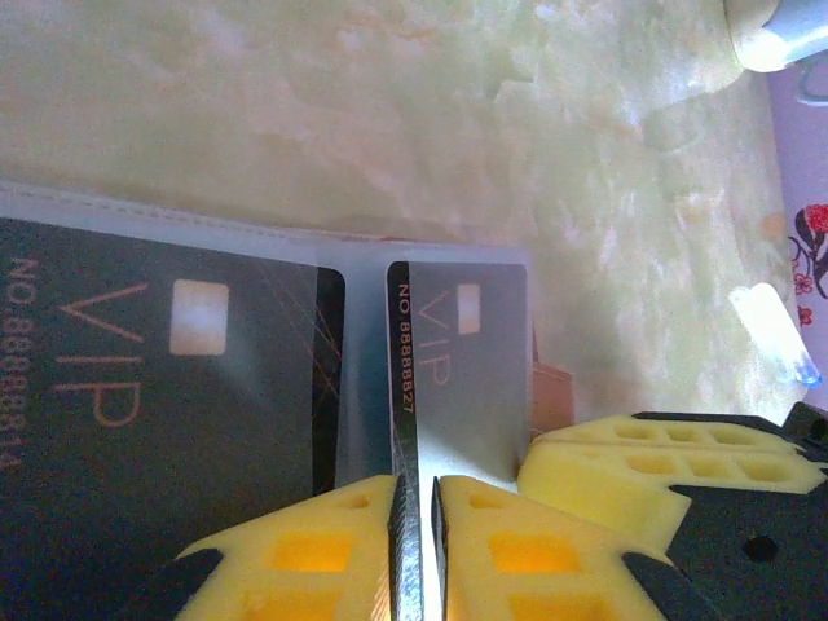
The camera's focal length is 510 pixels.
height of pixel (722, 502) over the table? 0.056 m
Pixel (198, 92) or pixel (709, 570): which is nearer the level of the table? Pixel (198, 92)
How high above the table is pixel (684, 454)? 0.044 m
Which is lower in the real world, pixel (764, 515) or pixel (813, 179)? Pixel (813, 179)
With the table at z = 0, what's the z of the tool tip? 0.019 m
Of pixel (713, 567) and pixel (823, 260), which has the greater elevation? Pixel (713, 567)
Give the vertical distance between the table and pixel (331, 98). 0.000 m
